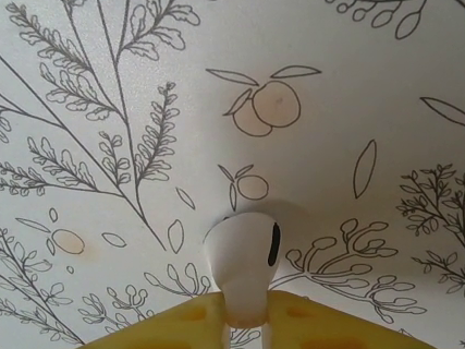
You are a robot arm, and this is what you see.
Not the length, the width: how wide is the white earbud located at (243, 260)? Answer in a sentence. That'd be about 0.014 meters.
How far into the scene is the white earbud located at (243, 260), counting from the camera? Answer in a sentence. I'd estimate 0.088 meters.
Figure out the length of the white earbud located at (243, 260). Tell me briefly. 0.023 meters or so.
